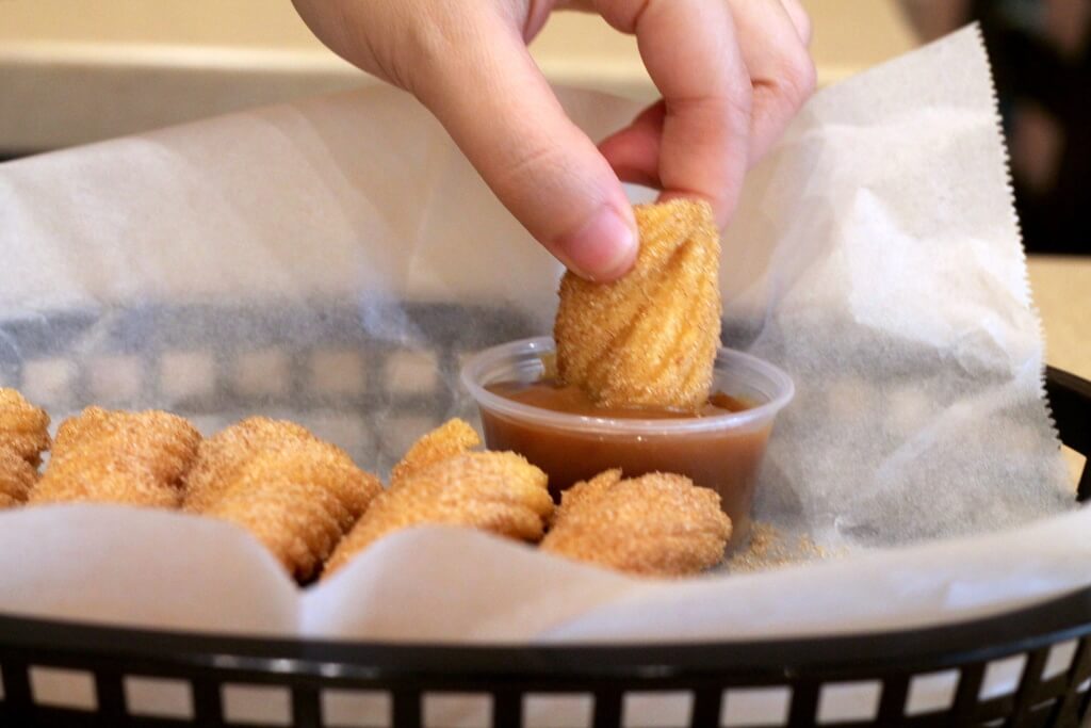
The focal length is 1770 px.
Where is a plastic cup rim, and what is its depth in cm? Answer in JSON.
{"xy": [615, 421], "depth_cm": 34.9}
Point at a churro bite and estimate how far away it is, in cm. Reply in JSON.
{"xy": [454, 495], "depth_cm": 29.1}
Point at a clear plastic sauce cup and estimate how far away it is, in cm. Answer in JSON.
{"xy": [629, 438], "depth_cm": 35.0}
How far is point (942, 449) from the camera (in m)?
0.379
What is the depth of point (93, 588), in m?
0.265
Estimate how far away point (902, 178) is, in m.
0.400
